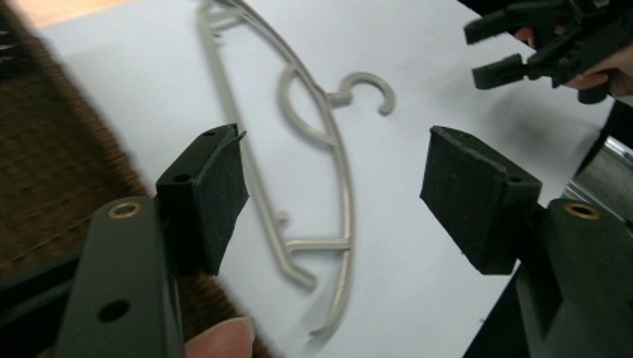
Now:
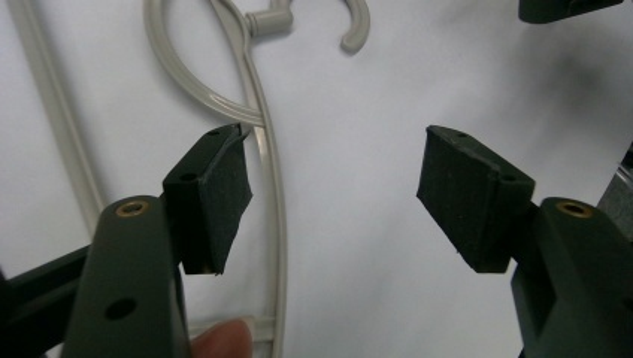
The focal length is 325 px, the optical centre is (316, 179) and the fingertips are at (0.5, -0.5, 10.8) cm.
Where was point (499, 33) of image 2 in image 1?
[475, 106]
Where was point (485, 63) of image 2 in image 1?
[467, 122]
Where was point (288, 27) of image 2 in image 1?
[350, 101]
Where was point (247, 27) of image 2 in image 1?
[328, 99]
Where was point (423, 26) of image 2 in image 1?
[427, 101]
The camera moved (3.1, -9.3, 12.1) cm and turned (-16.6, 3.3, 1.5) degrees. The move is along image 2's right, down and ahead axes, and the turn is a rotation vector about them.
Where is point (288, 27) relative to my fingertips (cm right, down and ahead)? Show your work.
Match in image 1: (350, 101)
Lens distortion: small
Corrected for the turn = (350, 101) rotated by (16.6, -3.3, -1.5) degrees = (330, -9)
Disparity in x = 330 − 288 = 42 px
Pixels from centre = 330 − 316 = 14 px
Depth = (focal length × move right − pixels from centre × move ahead) / disparity = (325 × 3.1 − 14 × 12.1) / 42 = (1007.5 − 169.4) / 42 = 838.1 / 42 = 20.0 cm
Right of the camera = (x − centre x) × depth / focal length = (288 − 316) × 20.0 / 325 = -1.7 cm
Down from the camera = (y − centre y) × depth / focal length = (27 − 179) × 20.0 / 325 = -9.4 cm
From the fingertips = (right, down, depth) − fingertips = (-1.7, -9.4, 20.0) − (0.5, -0.5, 10.8) = (-2.2, -8.9, 9.2) cm
Is that point where the fingertips would close? no
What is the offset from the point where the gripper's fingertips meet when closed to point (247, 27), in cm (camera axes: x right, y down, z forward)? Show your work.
Match in image 1: (328, 99)
Lens distortion: small
Corrected for the turn = (328, 99) rotated by (16.6, -3.3, -1.5) degrees = (306, -12)
Disparity in x = 306 − 247 = 59 px
Pixels from centre = 306 − 316 = -10 px
Depth = (focal length × move right − pixels from centre × move ahead) / disparity = (325 × 3.1 − (-10) × 12.1) / 59 = (1007.5 − (-121)) / 59 = 1128.5 / 59 = 19.1 cm
Right of the camera = (x − centre x) × depth / focal length = (247 − 316) × 19.1 / 325 = -4.1 cm
Down from the camera = (y − centre y) × depth / focal length = (27 − 179) × 19.1 / 325 = -8.9 cm
From the fingertips = (right, down, depth) − fingertips = (-4.1, -8.9, 19.1) − (0.5, -0.5, 10.8) = (-4.6, -8.4, 8.3) cm
Is that point where the fingertips would close? no
